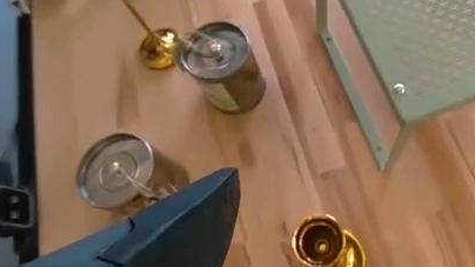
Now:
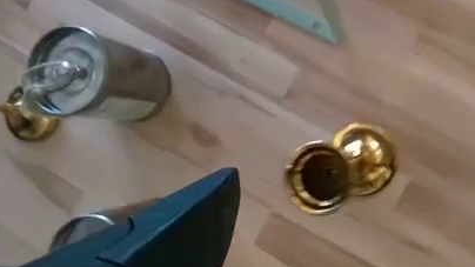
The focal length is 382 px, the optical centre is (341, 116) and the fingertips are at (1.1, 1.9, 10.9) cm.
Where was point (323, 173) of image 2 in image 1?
[317, 241]
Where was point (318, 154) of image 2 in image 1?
[329, 228]
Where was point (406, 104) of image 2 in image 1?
[394, 249]
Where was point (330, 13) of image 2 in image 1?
[396, 151]
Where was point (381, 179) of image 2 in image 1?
out of view
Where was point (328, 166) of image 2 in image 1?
[325, 240]
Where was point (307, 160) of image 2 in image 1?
[320, 225]
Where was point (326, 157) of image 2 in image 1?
[332, 234]
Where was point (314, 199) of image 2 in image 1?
[306, 249]
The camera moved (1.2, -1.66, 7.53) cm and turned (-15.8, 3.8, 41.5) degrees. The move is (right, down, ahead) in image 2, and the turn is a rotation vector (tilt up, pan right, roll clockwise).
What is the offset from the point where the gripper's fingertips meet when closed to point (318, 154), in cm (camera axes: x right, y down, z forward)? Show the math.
Match in image 1: (329, 228)
Lens distortion: small
Corrected for the turn = (329, 228) rotated by (15.8, -3.8, -41.5) degrees = (345, 118)
Shift in y = 118 - 154 = -36 px
Pixels from centre = 118 - 116 = 2 px
Depth = (focal length * move down - pixels from centre * move ahead) / shift = (382 * (-1.66) - 2 * 7.53) / (-36) = (-634.12 - 15.06) / (-36) = -649.18 / (-36) = 18.0 cm
Right of the camera = (x - centre x) * depth / focal length = (318 - 341) * 18.0 / 382 = -1.1 cm
Down from the camera = (y - centre y) * depth / focal length = (154 - 116) * 18.0 / 382 = 1.8 cm
Offset = (right, down, depth) - fingertips = (-1.1, 1.8, 18.0) - (1.1, 1.9, 10.9) = (-2.2, -0.1, 7.1) cm
Between the fingers? no
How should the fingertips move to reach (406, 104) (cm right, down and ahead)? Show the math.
Match in image 1: (394, 249)
Lens distortion: small, but the point shifts too little to triangulate reliably
Depth by eye: about 36.0 cm
Right of the camera = (x - centre x) * depth / focal length = (406 - 341) * 36.0 / 382 = 6.1 cm
Down from the camera = (y - centre y) * depth / focal length = (104 - 116) * 36.0 / 382 = -1.1 cm
Offset = (right, down, depth) - fingertips = (6.1, -1.1, 36.0) - (1.1, 1.9, 10.9) = (5.0, -3.0, 25.1) cm
Between the fingers? no
